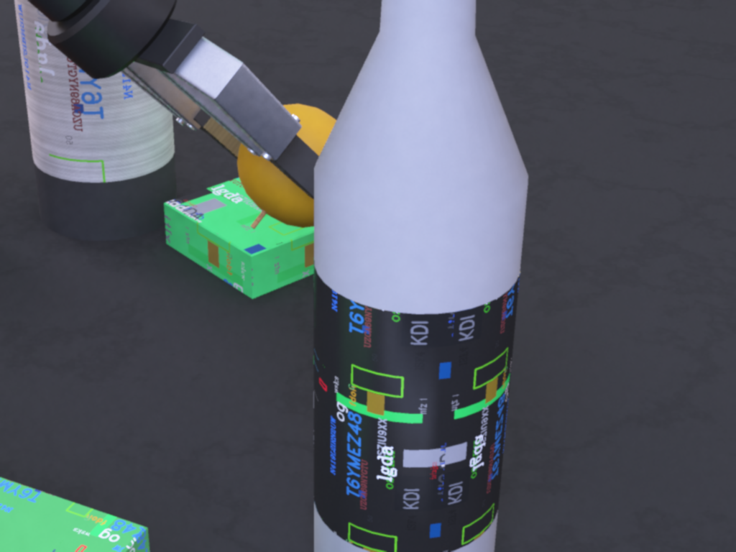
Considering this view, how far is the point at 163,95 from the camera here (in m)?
0.632

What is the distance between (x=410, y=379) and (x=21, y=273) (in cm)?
37.8

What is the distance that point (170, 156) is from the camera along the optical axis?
2.654 ft

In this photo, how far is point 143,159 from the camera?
78.4 cm

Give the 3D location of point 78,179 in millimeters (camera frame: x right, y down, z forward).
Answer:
(-175, -58, 778)

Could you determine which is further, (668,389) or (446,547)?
(668,389)

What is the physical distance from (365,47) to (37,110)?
40.9 cm

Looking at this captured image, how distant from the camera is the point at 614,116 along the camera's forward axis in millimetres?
990

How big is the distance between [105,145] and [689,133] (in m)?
0.445

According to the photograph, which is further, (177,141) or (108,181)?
(177,141)

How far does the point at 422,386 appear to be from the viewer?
45.7cm

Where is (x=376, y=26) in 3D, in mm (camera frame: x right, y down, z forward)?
(8, -225, 1162)

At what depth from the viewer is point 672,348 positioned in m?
0.705

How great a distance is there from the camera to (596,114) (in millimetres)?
993

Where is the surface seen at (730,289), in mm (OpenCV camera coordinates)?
(215, 8, 763)

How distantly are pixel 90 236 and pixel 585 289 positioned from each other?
0.304 meters

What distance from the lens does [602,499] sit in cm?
59.1

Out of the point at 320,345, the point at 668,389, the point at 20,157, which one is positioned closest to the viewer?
the point at 320,345

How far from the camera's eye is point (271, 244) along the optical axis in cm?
73.8

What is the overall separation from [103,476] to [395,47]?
0.911 feet

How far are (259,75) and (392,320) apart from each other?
2.094ft

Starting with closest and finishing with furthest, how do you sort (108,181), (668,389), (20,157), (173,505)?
(173,505), (668,389), (108,181), (20,157)
